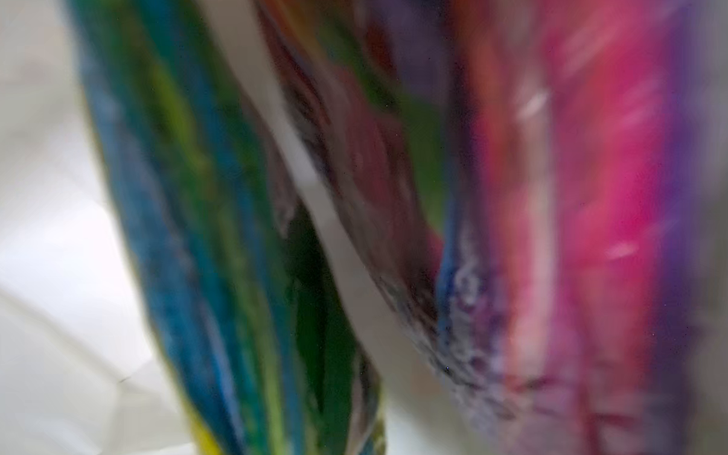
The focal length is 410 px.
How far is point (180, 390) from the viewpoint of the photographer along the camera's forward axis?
0.204ft

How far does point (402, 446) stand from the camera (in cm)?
16.6

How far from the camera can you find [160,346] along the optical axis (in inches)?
2.47

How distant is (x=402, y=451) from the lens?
16.6cm
